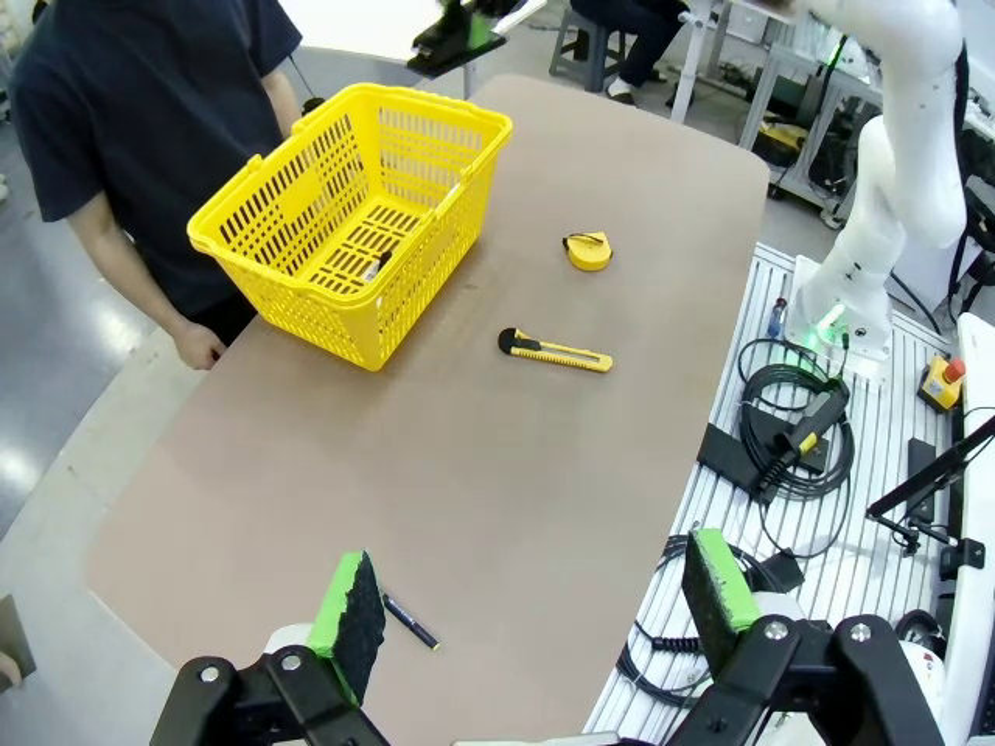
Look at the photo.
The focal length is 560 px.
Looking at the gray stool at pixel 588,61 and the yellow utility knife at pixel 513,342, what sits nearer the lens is the yellow utility knife.
